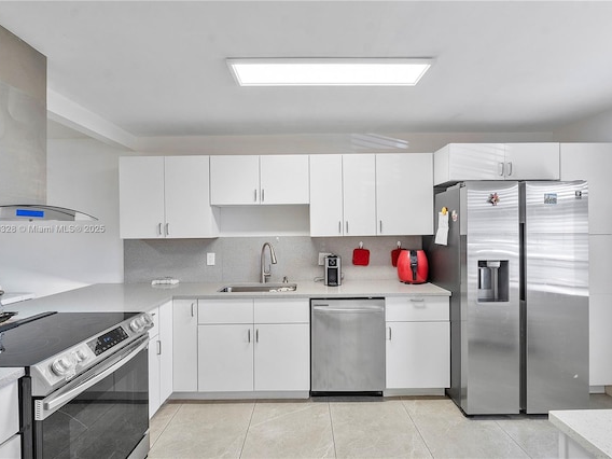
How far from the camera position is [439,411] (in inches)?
120

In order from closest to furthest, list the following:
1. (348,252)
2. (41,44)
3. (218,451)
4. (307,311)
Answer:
1. (41,44)
2. (218,451)
3. (307,311)
4. (348,252)

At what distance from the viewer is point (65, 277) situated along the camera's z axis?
396 centimetres

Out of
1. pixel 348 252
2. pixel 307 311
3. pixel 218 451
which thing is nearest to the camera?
pixel 218 451

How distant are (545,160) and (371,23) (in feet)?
7.26

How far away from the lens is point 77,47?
2059 millimetres

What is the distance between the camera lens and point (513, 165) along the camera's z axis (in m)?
3.17

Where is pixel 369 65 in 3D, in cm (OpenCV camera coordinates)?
(37, -97, 225)

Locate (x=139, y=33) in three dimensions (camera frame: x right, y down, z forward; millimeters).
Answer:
(-826, -972, 1914)

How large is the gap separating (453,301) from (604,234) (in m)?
1.41

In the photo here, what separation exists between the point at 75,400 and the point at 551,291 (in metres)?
3.16

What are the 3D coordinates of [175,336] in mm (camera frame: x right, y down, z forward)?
(-1104, 905, 3251)

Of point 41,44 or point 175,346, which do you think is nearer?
point 41,44

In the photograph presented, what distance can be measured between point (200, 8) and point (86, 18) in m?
0.56

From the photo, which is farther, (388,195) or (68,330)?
(388,195)

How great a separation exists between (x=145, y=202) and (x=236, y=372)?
1.75 meters

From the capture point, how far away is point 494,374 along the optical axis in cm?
292

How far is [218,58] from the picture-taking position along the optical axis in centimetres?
219

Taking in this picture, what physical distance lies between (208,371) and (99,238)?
72.1 inches

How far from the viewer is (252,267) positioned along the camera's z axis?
3.91 metres

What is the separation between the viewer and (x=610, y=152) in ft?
10.3

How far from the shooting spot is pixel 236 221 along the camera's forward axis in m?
3.95

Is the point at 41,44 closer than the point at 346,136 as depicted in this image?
Yes
